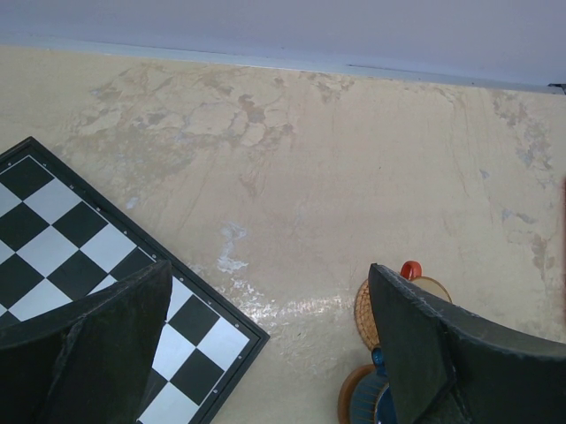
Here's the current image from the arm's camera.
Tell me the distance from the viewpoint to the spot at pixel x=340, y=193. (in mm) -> about 453 millimeters
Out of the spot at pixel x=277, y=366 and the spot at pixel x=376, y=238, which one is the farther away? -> the spot at pixel x=376, y=238
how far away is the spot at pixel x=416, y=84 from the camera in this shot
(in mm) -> about 581 millimeters
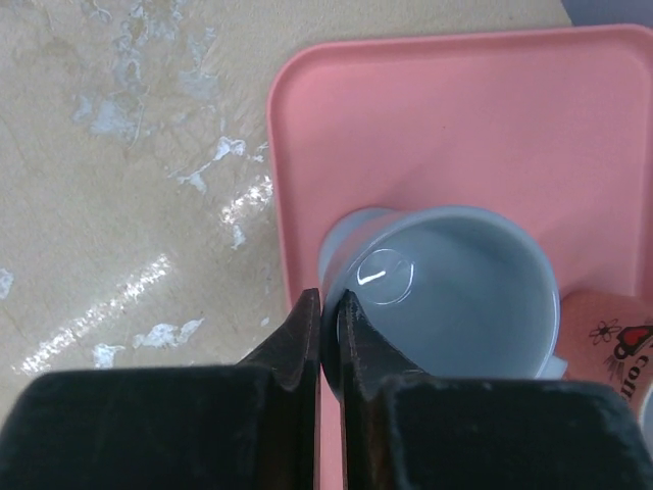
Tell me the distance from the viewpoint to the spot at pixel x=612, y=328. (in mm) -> about 190 millimeters
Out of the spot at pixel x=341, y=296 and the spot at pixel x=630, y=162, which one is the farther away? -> the spot at pixel x=630, y=162
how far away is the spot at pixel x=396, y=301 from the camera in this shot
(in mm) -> about 199 millimeters
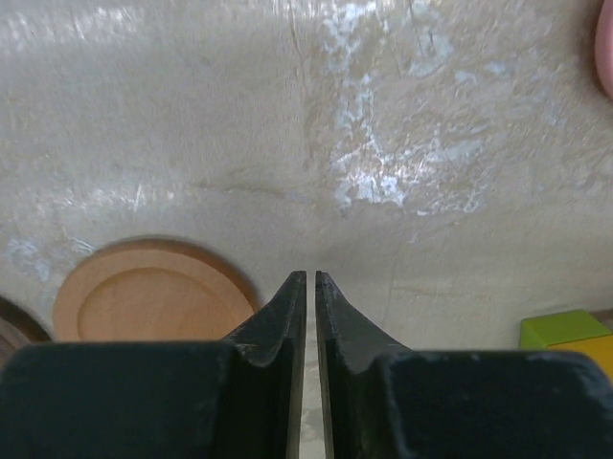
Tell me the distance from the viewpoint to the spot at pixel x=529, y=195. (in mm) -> about 158 millimeters
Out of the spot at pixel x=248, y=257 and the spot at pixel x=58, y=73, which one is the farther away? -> the spot at pixel x=248, y=257
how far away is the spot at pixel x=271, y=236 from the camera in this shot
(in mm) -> about 158 millimeters
